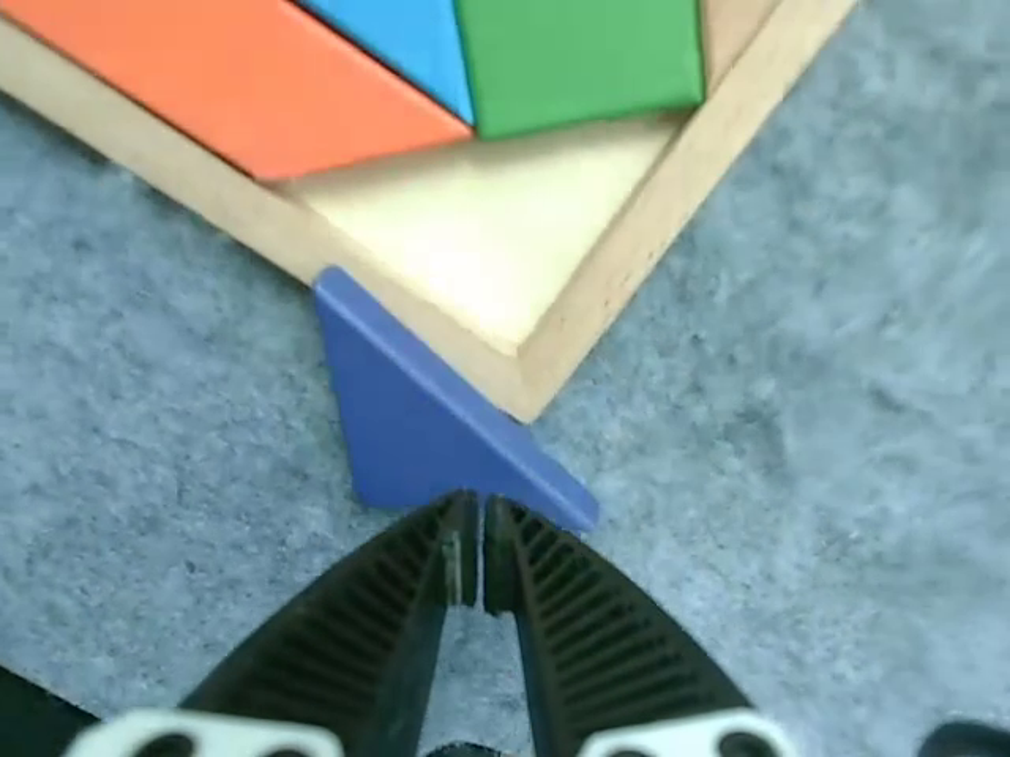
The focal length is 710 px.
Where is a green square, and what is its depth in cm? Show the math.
Pixel: (553, 63)
Edge pixels: (467, 70), (702, 53)
Span in the image = √((702 - 467)² + (70 - 53)²) = 236 px
Real span ≈ 3.5 cm
Distance = focal length · real span / span in the image = 710 · 3.5 / 236 = 10.5 cm
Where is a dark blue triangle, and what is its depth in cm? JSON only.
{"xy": [422, 434], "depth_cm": 13.2}
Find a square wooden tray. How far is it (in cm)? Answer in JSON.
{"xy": [510, 248], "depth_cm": 12.6}
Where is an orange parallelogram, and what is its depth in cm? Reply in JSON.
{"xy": [272, 90], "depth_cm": 11.2}
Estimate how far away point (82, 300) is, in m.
0.133
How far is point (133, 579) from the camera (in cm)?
15.5
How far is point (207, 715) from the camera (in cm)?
7.5
